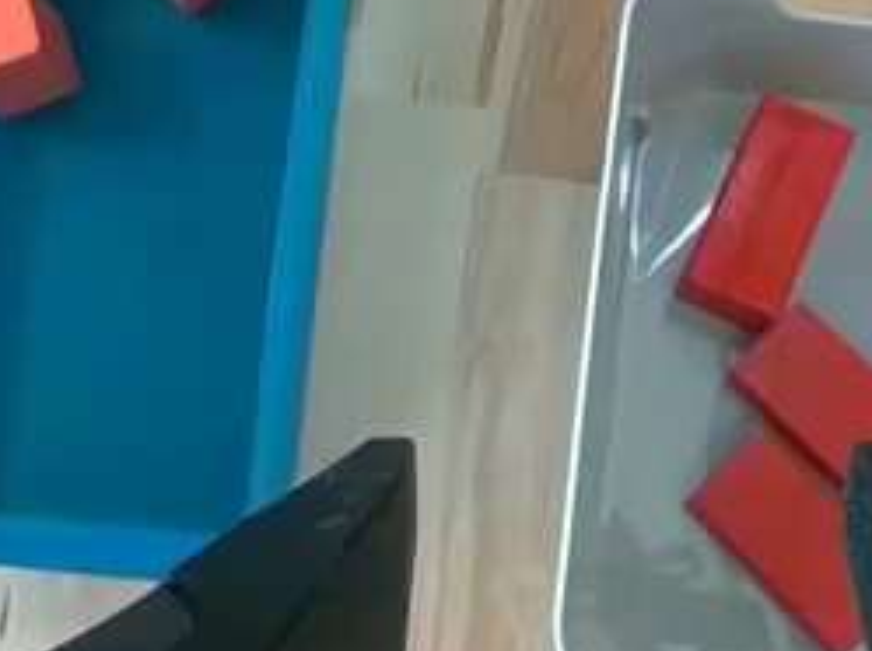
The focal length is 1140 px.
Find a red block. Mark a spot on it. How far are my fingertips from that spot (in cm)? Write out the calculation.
Where the fingertips would meet: pixel (652, 499), depth ≈ 11.0 cm
Red block: pixel (737, 285), depth ≈ 31.8 cm
Ahead = object depth − fingertip depth = 31.8 − 11.0 = 20.8 cm
Right of the fingertips ≈ 4.3 cm
Down from the fingertips ≈ -2.4 cm
Total distance = √(ahead² + right² + down²) = √(20.8² + 4.3² + (-2.4)²) = 21.4 cm
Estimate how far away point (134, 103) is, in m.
0.367
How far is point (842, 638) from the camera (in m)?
0.310
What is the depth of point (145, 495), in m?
0.341
